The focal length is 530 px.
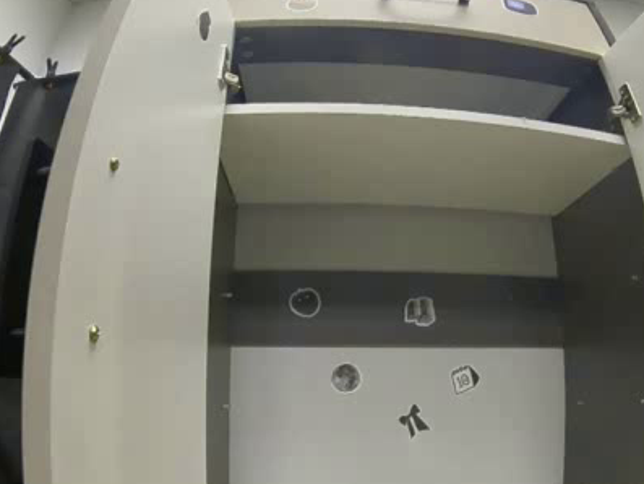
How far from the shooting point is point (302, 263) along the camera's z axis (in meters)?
0.802

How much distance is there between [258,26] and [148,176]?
1.577ft

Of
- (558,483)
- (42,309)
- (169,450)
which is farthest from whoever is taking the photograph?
(558,483)

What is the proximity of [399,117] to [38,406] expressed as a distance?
55.2cm

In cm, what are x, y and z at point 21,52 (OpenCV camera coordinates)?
(-85.7, -70.2, 126.1)

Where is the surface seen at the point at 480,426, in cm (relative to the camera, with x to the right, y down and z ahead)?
(24.6, 30.9, 71.4)

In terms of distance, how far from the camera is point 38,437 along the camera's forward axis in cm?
18.4

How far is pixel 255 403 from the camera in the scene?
725 millimetres

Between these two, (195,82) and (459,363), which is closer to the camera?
(195,82)

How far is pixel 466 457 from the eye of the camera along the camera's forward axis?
2.287 feet

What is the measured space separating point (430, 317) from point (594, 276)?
26.2 cm

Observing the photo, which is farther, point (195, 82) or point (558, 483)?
point (558, 483)

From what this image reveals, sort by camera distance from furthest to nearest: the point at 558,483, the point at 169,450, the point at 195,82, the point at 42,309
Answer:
1. the point at 558,483
2. the point at 195,82
3. the point at 169,450
4. the point at 42,309

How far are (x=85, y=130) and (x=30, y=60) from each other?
1.424 m

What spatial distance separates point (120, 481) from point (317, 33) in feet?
2.319

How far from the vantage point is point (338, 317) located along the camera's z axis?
2.534 feet

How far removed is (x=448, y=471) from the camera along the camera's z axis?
689 mm

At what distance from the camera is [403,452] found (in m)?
0.700

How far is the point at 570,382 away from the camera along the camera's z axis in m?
0.709

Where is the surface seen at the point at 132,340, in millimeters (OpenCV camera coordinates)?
(-118, 64, 301)

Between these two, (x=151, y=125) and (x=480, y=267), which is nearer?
(x=151, y=125)

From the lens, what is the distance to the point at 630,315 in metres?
0.581

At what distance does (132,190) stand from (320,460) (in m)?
0.564
